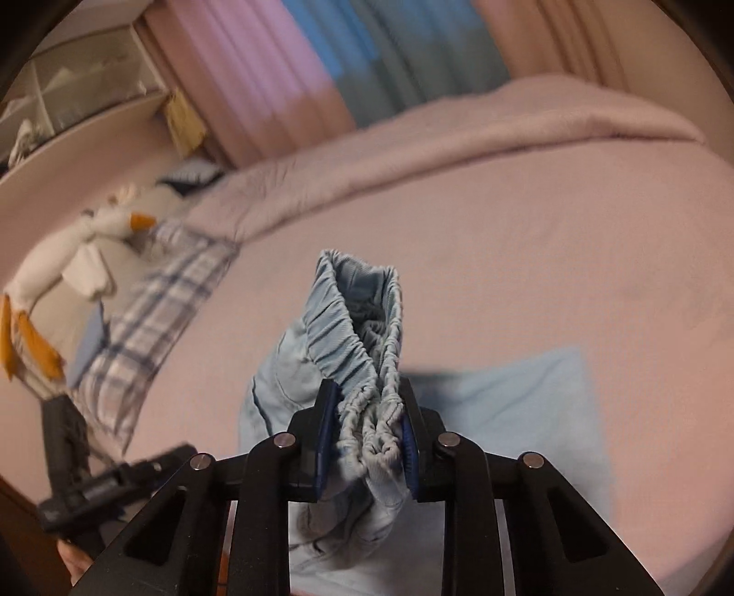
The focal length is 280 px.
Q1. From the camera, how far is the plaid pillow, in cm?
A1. About 52.4 cm

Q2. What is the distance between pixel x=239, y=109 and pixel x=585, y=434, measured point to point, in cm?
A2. About 145.9 cm

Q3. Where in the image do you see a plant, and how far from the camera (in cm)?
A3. This image doesn't seem to have a plant in it.

